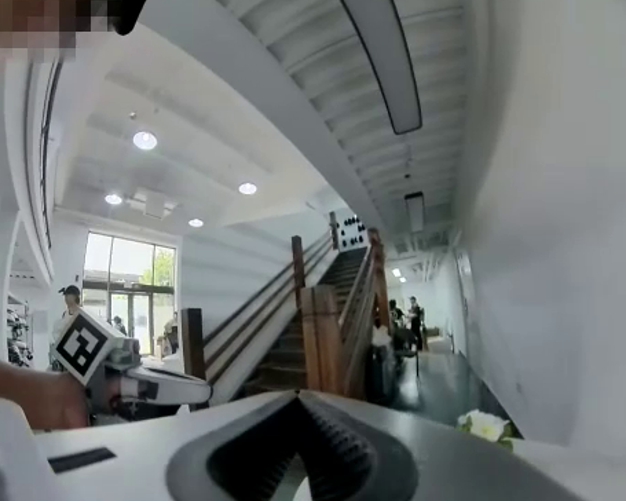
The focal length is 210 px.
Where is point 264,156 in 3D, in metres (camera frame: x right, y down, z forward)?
(-1.269, -2.581, 5.446)

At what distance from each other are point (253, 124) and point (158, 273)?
5.376 m

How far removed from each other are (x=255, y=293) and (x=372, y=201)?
1.979 metres

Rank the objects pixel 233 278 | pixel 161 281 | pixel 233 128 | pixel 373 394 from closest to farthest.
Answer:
pixel 373 394 < pixel 233 278 < pixel 233 128 < pixel 161 281

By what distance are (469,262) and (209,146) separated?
19.452 ft

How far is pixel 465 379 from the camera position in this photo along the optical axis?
2.181 meters

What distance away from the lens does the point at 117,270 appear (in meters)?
4.834

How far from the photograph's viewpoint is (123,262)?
5.052 meters

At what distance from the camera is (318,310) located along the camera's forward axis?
1027 mm

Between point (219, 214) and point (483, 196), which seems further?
point (219, 214)

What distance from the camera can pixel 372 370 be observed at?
1.945 metres

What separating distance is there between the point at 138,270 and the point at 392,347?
287.49 inches

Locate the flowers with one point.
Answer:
(487, 427)

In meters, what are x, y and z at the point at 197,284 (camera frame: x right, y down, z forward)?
(-1.179, 0.313, 1.913)

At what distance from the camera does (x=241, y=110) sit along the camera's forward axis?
414.5 cm

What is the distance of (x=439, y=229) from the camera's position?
10.829 ft

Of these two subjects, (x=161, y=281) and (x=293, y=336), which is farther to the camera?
(x=161, y=281)

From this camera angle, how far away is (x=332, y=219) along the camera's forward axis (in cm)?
601.6
